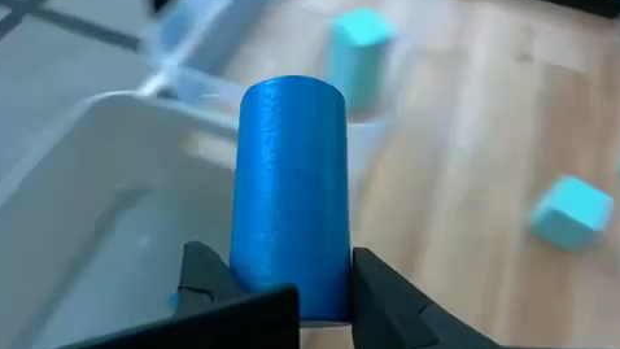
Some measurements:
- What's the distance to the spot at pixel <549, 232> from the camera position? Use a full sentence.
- From the lens, the spot at pixel <549, 232> is about 0.260 metres away.
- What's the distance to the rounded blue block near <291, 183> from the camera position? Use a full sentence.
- From the lens, the rounded blue block near <291, 183> is about 0.098 metres away.
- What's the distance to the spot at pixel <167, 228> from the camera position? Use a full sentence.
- From the lens, the spot at pixel <167, 228> is about 0.249 metres away.
